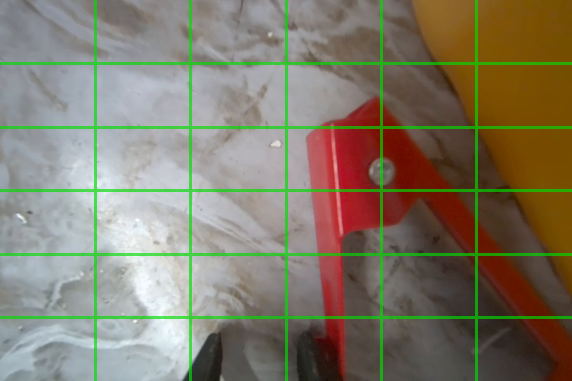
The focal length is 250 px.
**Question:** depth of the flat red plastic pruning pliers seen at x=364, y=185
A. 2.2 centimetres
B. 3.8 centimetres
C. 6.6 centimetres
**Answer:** C. 6.6 centimetres

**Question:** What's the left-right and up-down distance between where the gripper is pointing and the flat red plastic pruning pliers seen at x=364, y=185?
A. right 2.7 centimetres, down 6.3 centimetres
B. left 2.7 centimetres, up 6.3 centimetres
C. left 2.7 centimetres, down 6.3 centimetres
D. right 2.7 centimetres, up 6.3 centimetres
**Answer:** D. right 2.7 centimetres, up 6.3 centimetres

